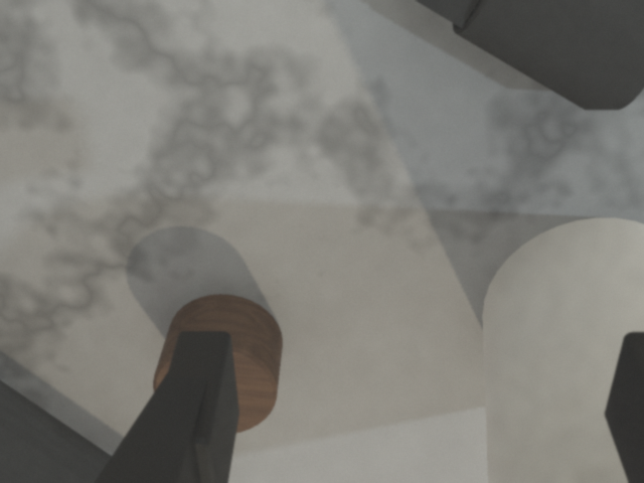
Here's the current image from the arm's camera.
Does the cylinder at (249,349) or the cup at (579,333) sit farther from the camera? Answer: cylinder
For this image, is the plug at (569,43) less than 300 millimetres away from the camera? Write 1 for yes and 0 for no. Answer: 1
If I'm looking through this camera, how far away is point (433,436), in mm? Roughly is fine. Answer: 235
Estimate the distance between the camera and point (631,325). (in mm) Roughly is fine. Answer: 150
